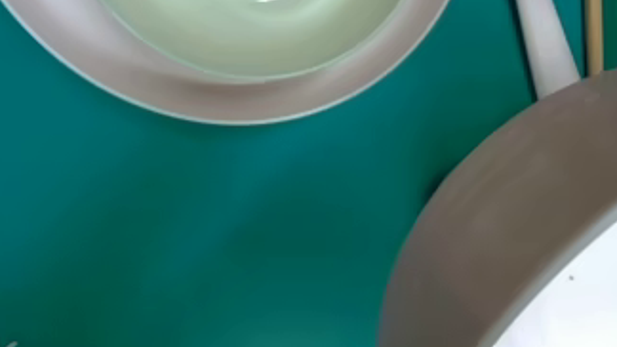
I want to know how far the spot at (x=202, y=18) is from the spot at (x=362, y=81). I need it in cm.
approximately 6.5 cm
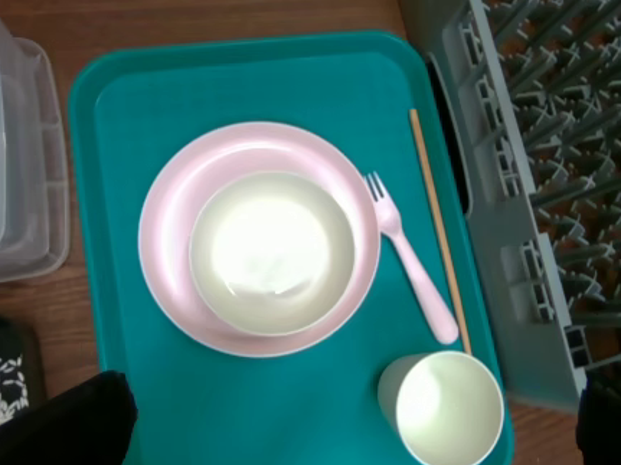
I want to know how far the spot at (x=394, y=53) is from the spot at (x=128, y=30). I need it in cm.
approximately 23.1 cm
